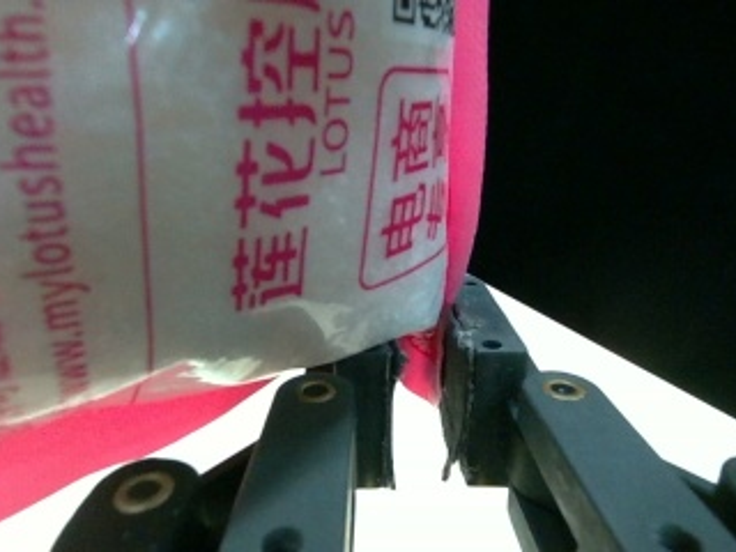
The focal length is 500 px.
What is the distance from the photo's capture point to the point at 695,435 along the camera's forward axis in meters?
0.290

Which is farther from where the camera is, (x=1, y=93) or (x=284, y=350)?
(x=284, y=350)

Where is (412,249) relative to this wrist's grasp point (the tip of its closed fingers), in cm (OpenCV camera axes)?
(-0.3, -1.1, -3.9)

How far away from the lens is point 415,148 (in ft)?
0.218

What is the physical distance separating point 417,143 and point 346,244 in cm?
1.6

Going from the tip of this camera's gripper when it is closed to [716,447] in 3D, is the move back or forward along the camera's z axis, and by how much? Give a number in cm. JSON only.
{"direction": "forward", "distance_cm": 17.0}

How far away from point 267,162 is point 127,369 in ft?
0.100

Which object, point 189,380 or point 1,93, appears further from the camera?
point 189,380

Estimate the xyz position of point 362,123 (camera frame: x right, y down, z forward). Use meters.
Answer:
(-0.001, -0.018, 0.060)

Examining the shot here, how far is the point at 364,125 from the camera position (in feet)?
0.197

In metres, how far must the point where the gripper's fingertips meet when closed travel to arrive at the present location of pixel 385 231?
0.047

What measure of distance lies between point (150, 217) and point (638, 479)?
6.0cm

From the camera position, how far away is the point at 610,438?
62 millimetres

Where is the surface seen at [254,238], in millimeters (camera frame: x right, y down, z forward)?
(-13, -4, 59)

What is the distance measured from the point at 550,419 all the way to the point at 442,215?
0.109 ft

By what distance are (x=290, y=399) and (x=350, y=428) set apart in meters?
0.011

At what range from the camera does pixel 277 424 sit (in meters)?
0.066

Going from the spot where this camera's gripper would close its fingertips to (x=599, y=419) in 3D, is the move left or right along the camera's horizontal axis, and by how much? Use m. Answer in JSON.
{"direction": "right", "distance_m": 0.021}

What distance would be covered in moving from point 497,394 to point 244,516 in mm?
43

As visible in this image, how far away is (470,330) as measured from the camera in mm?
83

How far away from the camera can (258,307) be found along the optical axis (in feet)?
0.212

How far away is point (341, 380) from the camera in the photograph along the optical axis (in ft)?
0.243

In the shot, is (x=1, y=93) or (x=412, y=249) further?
(x=412, y=249)

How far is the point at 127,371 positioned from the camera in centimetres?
6.1

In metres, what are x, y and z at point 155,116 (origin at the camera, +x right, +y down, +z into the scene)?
(-0.021, -0.016, 0.048)
